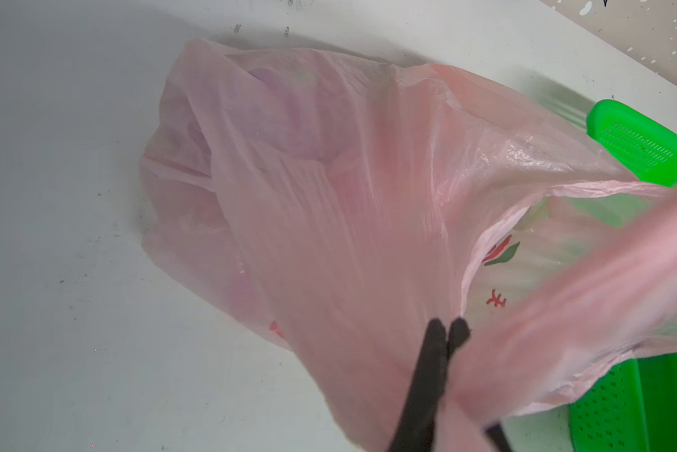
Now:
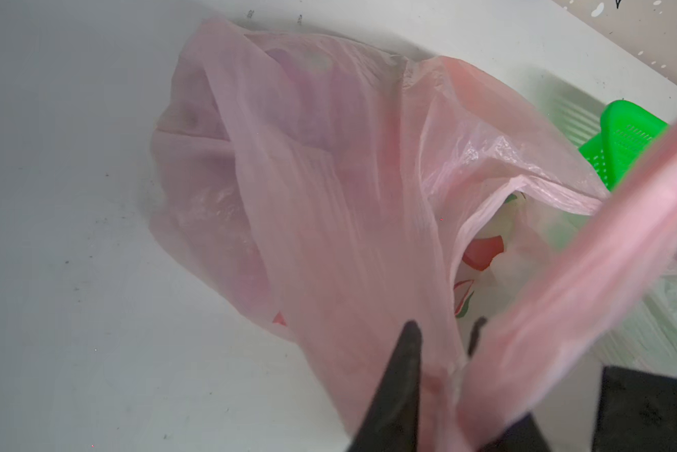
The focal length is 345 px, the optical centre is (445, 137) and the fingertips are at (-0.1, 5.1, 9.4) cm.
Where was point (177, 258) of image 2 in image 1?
[171, 272]
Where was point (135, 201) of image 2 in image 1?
[127, 220]
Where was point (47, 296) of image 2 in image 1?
[43, 314]
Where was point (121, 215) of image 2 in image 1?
[113, 233]
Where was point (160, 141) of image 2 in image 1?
[147, 165]
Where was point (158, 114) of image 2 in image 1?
[147, 136]
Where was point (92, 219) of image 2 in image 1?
[85, 238]
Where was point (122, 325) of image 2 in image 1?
[118, 339]
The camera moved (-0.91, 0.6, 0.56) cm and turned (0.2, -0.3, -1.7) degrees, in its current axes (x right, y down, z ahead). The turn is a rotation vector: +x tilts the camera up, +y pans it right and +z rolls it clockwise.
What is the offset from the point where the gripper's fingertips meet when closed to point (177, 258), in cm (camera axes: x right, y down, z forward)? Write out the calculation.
In image 1: (171, 272)
Lens distortion: small
Corrected for the turn = (171, 272) rotated by (-0.2, 0.3, 1.7) degrees = (170, 265)
Shift in x = 170 − 177 = -7 px, too small to triangulate
Estimated depth ≈ 21.2 cm
Right of the camera ≈ -16.5 cm
Down from the camera ≈ 6.9 cm
Offset = (right, down, depth) − fingertips = (-16.5, 6.9, 21.2) − (-0.1, 5.1, 9.4) = (-16.4, 1.8, 11.8) cm
Between the fingers? no
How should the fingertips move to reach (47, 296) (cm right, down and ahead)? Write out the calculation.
In image 1: (43, 314)
Lens distortion: small
Corrected for the turn = (43, 314) rotated by (-0.2, 0.3, 1.7) degrees = (41, 303)
Shift in y = 303 − 296 = 7 px, too small to triangulate
Estimated depth ≈ 18.0 cm
Right of the camera ≈ -20.8 cm
Down from the camera ≈ 7.8 cm
Offset = (right, down, depth) − fingertips = (-20.8, 7.8, 18.0) − (-0.1, 5.1, 9.4) = (-20.7, 2.7, 8.6) cm
Between the fingers? no
